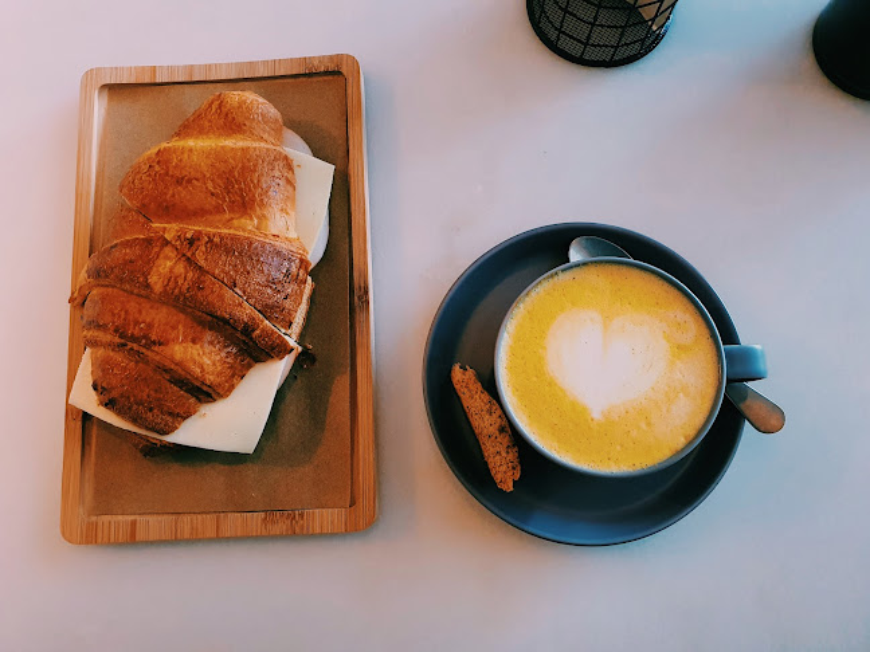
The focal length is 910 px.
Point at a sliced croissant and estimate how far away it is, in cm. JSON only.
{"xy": [196, 267], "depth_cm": 42.6}
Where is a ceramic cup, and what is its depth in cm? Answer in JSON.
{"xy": [727, 358], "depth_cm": 41.2}
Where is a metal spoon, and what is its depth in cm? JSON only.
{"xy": [735, 392], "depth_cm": 43.4}
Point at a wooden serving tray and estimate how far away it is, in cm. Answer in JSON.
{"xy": [339, 329], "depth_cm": 47.7}
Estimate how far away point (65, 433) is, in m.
0.465
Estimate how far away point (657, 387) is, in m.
0.408
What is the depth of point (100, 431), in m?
0.468
